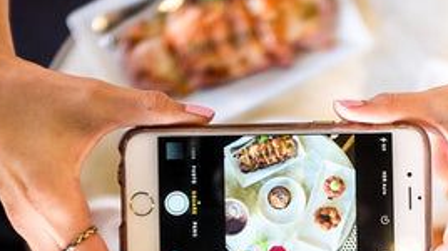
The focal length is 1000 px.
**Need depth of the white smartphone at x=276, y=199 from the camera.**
495 mm.

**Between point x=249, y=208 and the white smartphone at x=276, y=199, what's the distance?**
14 mm.

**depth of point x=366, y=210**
497 mm.

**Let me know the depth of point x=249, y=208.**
496 mm.

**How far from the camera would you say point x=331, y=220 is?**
496 mm.

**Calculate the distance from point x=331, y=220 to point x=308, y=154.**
35 mm.

